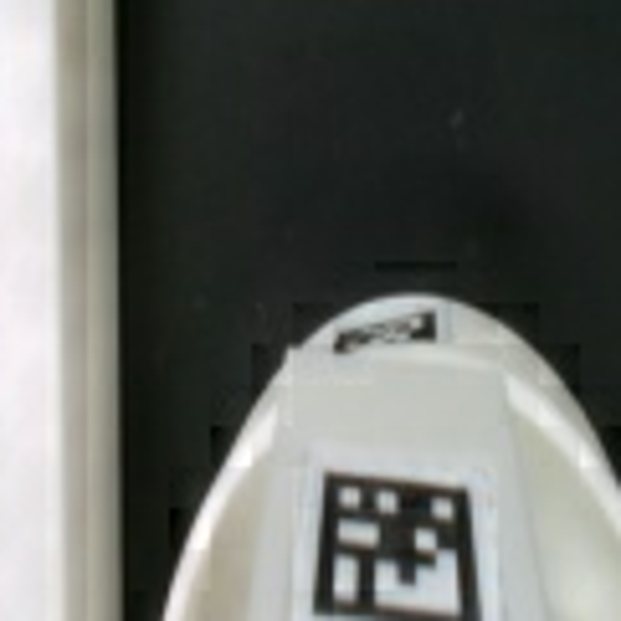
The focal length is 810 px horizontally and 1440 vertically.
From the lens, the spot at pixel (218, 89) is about 17.5cm away.
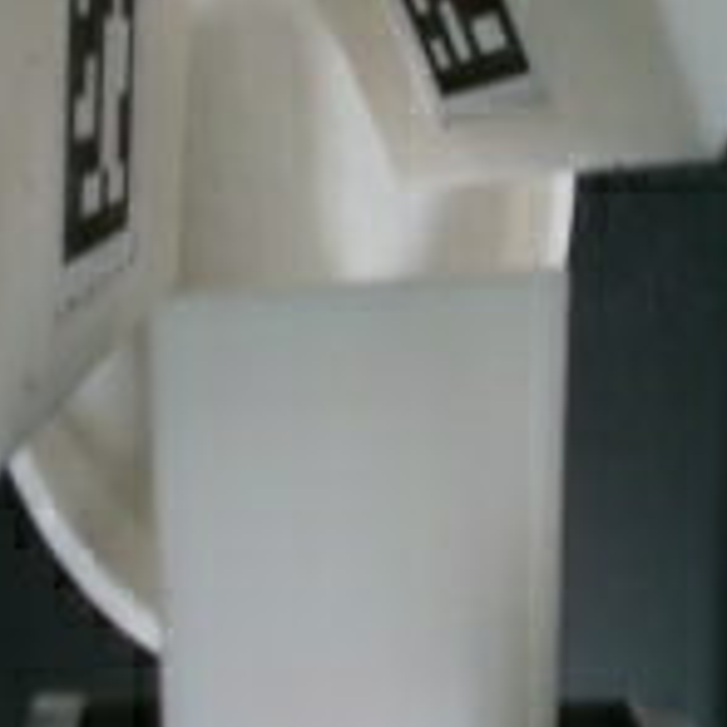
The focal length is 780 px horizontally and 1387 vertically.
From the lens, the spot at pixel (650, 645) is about 18.6cm away.
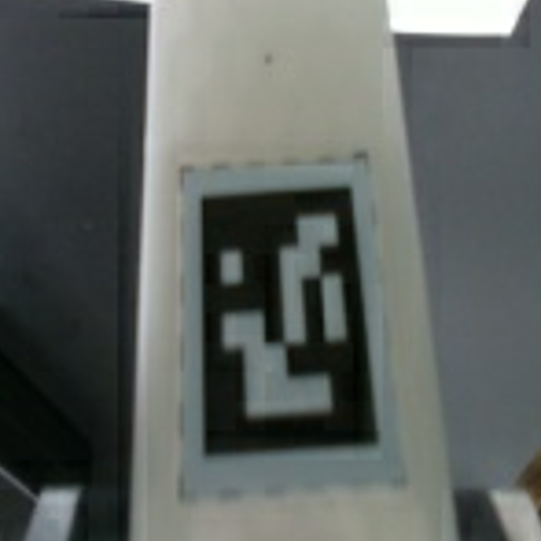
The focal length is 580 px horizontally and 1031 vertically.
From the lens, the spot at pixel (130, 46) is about 19.5cm away.
